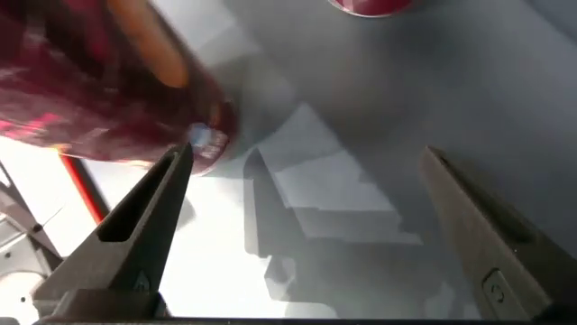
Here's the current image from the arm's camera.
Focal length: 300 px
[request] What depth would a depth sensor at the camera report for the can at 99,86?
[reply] About 8.7 centimetres
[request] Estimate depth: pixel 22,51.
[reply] About 6.7 centimetres
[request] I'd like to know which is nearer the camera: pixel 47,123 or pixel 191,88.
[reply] Pixel 47,123
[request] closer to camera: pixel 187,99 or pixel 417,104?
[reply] Pixel 187,99
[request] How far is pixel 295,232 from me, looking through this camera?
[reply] About 18.0 centimetres
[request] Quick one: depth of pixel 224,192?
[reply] About 18.9 centimetres
